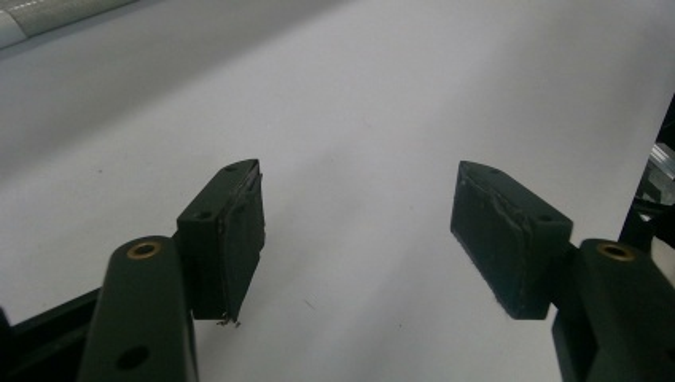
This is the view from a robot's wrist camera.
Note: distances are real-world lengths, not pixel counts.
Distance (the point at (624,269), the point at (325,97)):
5.3 in
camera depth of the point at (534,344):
6.2 in
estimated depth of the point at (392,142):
6.8 in
